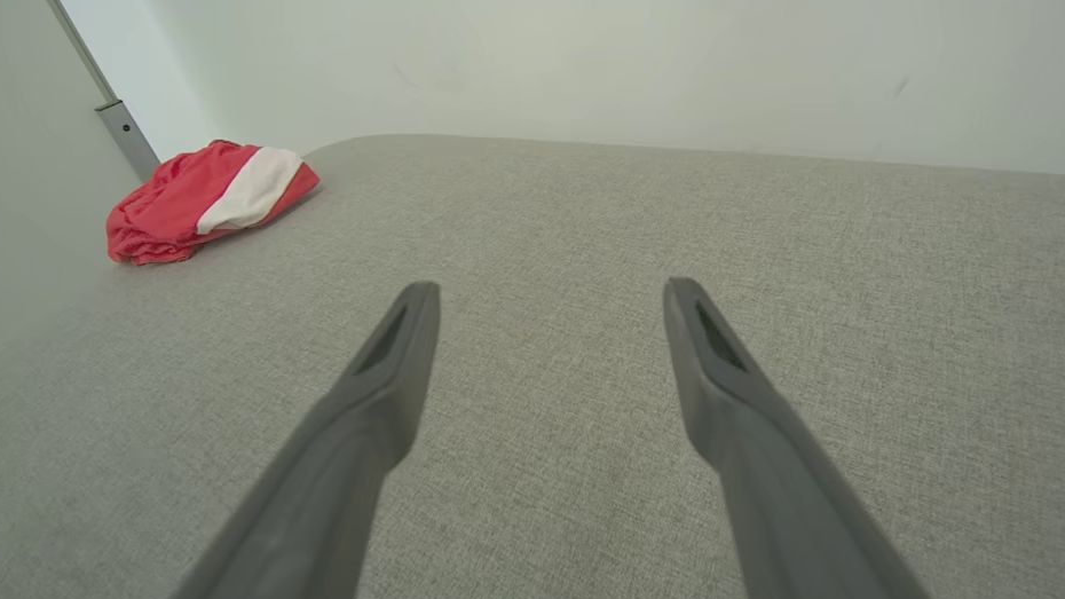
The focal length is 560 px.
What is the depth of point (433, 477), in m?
0.21
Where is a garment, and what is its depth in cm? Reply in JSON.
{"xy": [217, 190], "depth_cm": 42.8}
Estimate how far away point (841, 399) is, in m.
0.20
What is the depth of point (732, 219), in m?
0.31
